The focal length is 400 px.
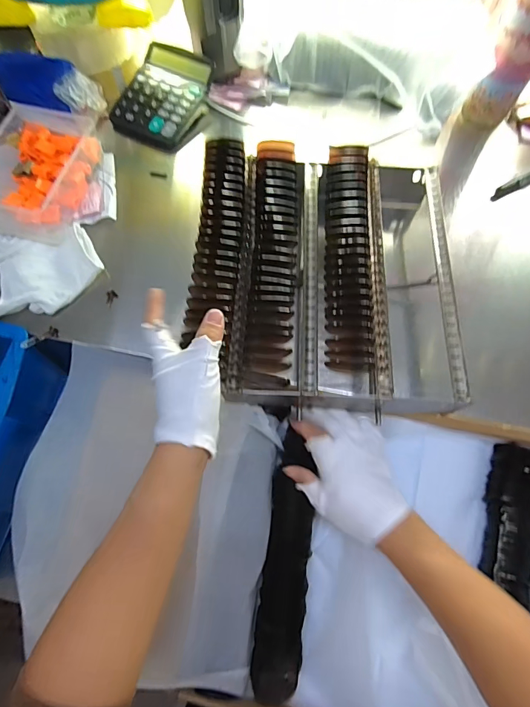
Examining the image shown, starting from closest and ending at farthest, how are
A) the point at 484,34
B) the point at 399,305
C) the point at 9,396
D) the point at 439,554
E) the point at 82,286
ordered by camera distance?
the point at 439,554
the point at 9,396
the point at 82,286
the point at 399,305
the point at 484,34

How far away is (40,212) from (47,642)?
467mm

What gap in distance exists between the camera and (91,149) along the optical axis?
0.560 metres

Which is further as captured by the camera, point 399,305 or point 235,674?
point 399,305

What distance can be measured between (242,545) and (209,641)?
0.284ft

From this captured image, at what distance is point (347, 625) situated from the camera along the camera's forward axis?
41.1 centimetres

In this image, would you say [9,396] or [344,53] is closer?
[9,396]

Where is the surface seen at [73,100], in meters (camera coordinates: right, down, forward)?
(-0.267, -0.353, 0.559)

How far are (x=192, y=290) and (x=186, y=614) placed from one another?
31.0cm

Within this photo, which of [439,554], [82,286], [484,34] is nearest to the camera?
[439,554]

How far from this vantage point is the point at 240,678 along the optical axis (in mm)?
378

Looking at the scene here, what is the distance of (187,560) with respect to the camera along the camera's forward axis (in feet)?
1.287

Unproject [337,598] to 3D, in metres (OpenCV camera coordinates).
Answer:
(0.076, 0.258, 0.423)

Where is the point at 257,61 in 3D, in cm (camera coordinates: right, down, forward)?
(-1.2, -45.5, 62.6)

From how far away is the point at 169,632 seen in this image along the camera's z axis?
0.370 meters

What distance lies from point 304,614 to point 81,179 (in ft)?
1.941

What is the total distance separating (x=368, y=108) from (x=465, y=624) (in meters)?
0.720

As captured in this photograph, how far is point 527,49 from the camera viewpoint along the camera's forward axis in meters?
0.528

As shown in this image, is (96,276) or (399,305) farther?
(399,305)

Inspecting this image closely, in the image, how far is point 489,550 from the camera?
0.440 m

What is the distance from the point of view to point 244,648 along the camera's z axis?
387 mm

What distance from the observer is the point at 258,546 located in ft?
1.385

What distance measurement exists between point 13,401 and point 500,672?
52.5cm
